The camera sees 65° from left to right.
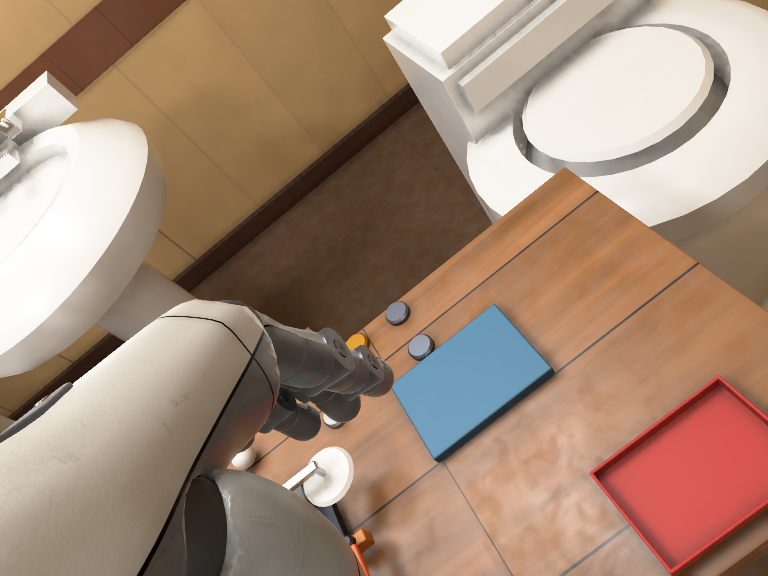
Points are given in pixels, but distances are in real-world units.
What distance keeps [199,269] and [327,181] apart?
60.1 cm

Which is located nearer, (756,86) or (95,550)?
(95,550)

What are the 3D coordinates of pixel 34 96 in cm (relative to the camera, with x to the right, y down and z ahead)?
(-75.1, -41.2, 128.8)

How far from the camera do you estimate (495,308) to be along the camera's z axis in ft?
2.02

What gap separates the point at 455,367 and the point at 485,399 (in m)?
0.05

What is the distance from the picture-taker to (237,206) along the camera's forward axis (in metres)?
2.25

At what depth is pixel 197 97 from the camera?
1.95 metres

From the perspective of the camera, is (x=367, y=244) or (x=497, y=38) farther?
(x=367, y=244)

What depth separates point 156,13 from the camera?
175.8 cm

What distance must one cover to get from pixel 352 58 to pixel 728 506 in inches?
76.68

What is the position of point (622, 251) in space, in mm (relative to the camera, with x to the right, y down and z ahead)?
(236, -36, 593)

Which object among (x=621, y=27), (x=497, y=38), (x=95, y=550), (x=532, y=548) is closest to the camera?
(x=95, y=550)

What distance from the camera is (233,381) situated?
0.378 ft

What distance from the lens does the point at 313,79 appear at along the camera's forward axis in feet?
6.82

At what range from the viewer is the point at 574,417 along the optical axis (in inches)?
20.85

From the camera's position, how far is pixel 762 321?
49.5cm

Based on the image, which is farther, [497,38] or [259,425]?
[497,38]

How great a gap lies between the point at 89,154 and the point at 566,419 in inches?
38.75

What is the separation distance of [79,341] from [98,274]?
147.1 cm

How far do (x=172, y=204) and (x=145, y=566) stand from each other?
2210 mm

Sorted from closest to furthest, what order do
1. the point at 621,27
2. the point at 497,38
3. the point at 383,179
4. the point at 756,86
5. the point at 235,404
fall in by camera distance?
the point at 235,404, the point at 756,86, the point at 497,38, the point at 621,27, the point at 383,179

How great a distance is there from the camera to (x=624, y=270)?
581 mm

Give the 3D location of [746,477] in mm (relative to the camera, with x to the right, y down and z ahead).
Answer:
(267, 139, 441)
